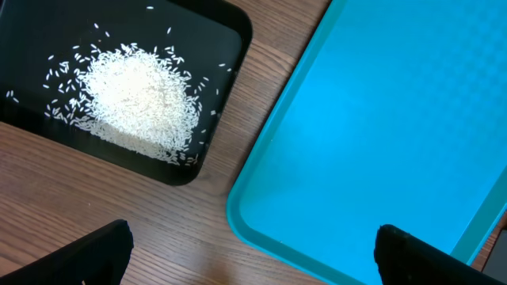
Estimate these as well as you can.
What forward distance along the gripper's axis separates the fingertips from the black tray @ (44, 26) (m)? A rough figure will do. Leave out the unit. Answer: 0.23
How far sideways must you move the gripper to be aligned with the black tray @ (44, 26) (m)? A rough figure will do. Answer: left by 0.23
in the cam frame, jaws up or down toward the black tray @ (44, 26) Answer: up
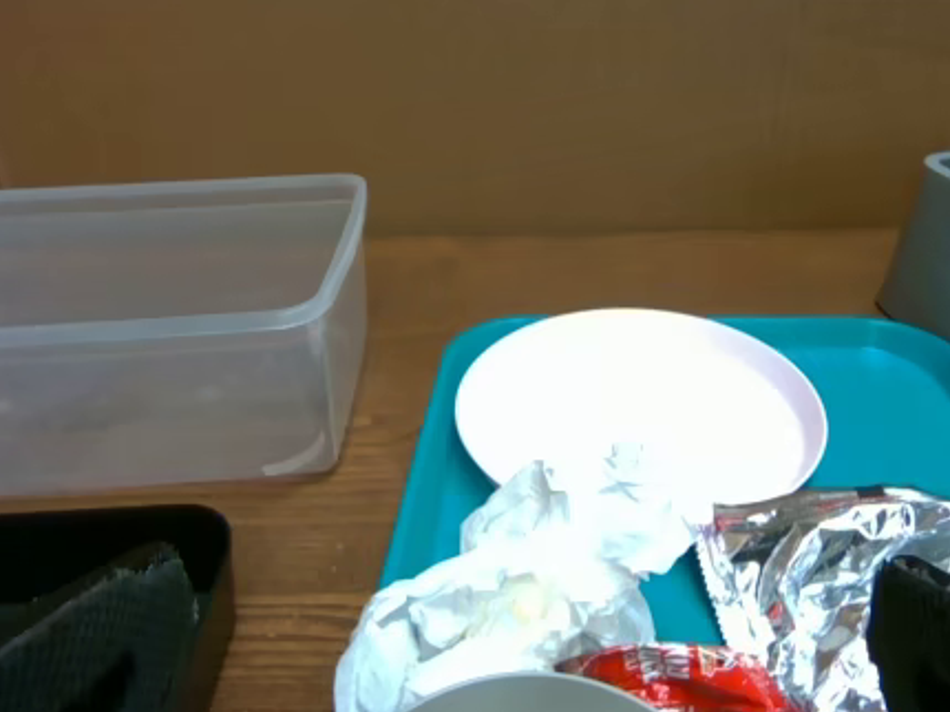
What forward distance along the gripper's axis separates the fingertips from the red wrapper @ (703, 682) (m)? A rough figure will do. Leave out the unit. Answer: 0.09
How far sideways must you move the gripper to be aligned with the red wrapper @ (703, 682) (m)? A rough figure will do. Answer: right by 0.06
in the cam frame, jaws up or down toward the red wrapper @ (703, 682) Answer: down
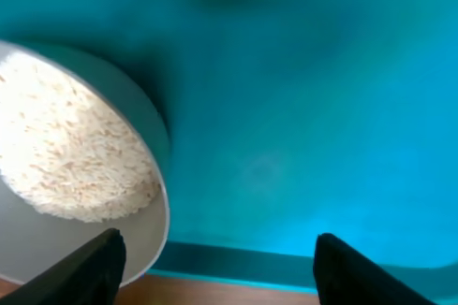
What forward distance along the gripper's axis separates the fingertips from the rice @ (67, 151) (m)? A rough figure will do. Leave out the unit. Answer: 0.06
How far sideways must you move the gripper to be aligned with the rice @ (67, 151) (m)? A rough figure will do. Answer: left by 0.08
